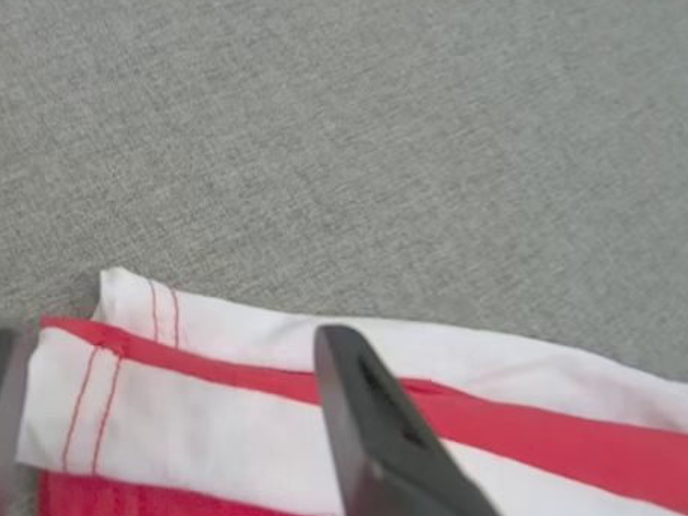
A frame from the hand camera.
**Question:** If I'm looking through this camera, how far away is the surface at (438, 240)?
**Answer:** 9.4 inches

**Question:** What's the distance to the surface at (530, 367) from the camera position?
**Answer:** 8.9 inches

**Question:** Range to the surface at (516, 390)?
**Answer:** 8.7 inches

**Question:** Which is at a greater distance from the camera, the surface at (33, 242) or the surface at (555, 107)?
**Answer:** the surface at (555, 107)

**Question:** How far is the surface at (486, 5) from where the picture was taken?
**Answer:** 11.0 inches

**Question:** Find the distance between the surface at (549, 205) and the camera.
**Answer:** 10.7 inches

